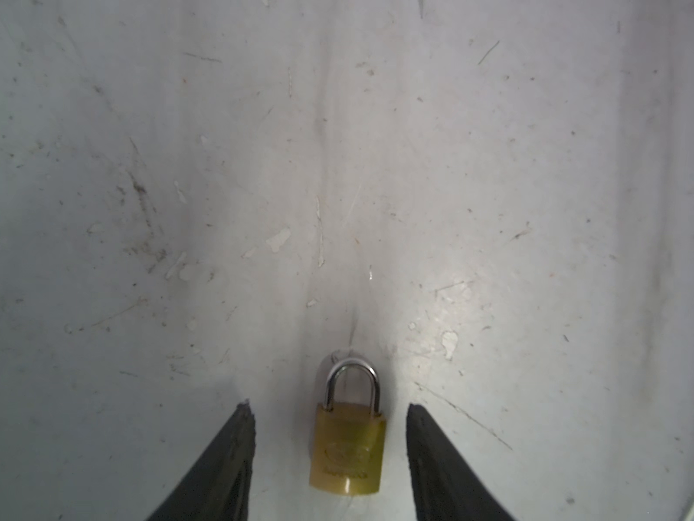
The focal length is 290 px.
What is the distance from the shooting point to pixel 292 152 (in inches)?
4.22

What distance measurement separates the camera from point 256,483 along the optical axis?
0.360ft

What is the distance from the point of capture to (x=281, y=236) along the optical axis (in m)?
0.11

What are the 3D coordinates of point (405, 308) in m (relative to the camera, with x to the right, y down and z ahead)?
(0.022, 0.017, 0.111)

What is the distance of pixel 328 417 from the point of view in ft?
0.33

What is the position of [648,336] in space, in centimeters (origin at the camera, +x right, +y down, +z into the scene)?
(11.3, 2.7, 11.6)

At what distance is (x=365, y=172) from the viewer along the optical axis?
0.11m

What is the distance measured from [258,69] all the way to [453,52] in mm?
72

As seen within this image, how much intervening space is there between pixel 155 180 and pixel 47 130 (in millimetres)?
43

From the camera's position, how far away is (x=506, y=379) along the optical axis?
0.373 ft

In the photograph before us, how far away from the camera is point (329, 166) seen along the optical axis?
0.354 ft

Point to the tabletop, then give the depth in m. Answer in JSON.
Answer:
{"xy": [510, 180], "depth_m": 0.112}

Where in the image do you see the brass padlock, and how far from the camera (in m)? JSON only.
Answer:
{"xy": [348, 450], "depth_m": 0.100}

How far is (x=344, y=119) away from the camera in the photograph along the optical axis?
0.354 feet

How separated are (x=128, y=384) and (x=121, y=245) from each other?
0.158 feet

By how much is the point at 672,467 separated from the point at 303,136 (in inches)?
7.13
